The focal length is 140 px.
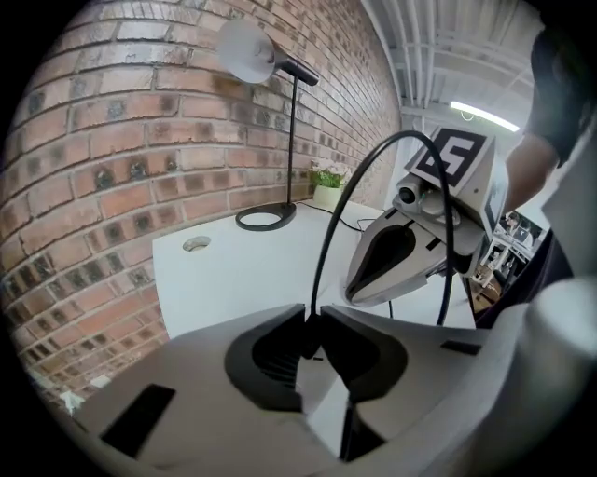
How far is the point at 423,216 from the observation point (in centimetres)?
11.1

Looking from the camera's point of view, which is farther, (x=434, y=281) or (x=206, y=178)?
(x=206, y=178)

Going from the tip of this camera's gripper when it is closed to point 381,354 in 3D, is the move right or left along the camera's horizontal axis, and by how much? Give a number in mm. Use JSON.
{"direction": "right", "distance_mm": 20}

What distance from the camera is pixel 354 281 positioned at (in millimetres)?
135

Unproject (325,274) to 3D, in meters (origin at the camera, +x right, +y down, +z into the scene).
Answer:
(0.025, 0.067, 0.224)

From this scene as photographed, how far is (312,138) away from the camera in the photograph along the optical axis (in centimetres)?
52.0

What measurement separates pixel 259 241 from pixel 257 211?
17.1 cm

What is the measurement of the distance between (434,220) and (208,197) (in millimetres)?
425

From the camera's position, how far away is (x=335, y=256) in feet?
0.893

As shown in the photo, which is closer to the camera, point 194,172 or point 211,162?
point 194,172

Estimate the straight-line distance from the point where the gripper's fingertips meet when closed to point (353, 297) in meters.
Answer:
0.039

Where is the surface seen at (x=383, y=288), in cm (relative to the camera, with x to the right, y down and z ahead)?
(6.4, 4.8, 11.0)

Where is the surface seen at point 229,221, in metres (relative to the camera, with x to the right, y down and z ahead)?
(-0.216, -0.033, 0.346)

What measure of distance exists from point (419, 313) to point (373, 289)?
136 mm

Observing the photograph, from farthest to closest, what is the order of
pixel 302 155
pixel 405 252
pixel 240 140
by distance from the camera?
pixel 302 155
pixel 240 140
pixel 405 252

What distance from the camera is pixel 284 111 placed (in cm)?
36.6

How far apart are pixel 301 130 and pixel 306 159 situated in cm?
11.8

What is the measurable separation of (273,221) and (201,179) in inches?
8.32

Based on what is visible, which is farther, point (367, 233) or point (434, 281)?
point (434, 281)

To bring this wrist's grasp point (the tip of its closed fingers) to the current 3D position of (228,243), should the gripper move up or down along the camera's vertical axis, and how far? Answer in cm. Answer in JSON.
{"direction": "up", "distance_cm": 3.3}

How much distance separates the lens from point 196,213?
0.293 m

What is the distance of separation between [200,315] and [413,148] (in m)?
3.862

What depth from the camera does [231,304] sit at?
149 millimetres

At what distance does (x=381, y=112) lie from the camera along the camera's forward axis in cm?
107.3

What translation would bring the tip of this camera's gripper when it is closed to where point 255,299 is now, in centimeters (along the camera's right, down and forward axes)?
(-7.7, 3.1, 5.2)

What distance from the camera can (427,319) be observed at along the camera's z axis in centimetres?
15.3

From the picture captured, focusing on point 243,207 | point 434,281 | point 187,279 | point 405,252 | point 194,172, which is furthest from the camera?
point 243,207
